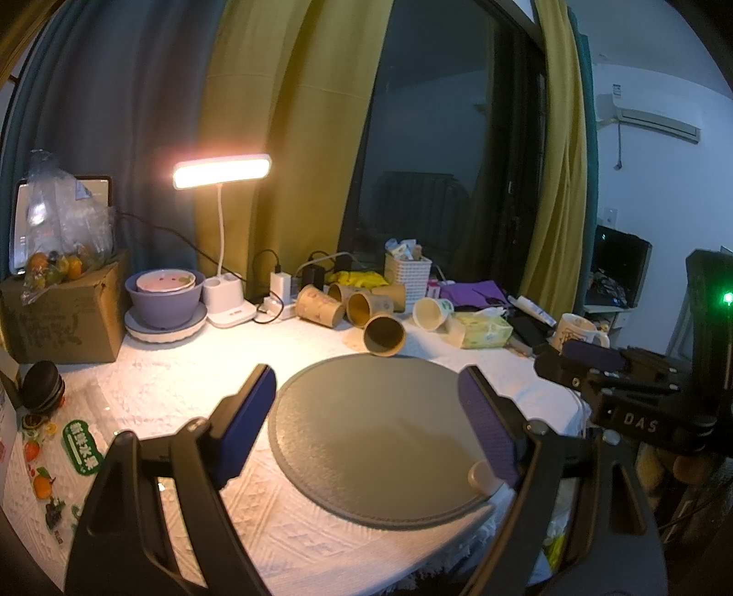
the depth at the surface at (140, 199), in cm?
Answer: 40.4 centimetres.
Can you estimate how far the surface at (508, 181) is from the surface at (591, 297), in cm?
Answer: 73.9 centimetres.
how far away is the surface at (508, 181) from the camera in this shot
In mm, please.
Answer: 1059 millimetres.
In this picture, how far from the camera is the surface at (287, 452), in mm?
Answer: 258 millimetres.
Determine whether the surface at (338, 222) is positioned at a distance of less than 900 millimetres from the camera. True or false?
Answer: True.
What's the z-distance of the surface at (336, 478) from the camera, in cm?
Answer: 23.7 centimetres.
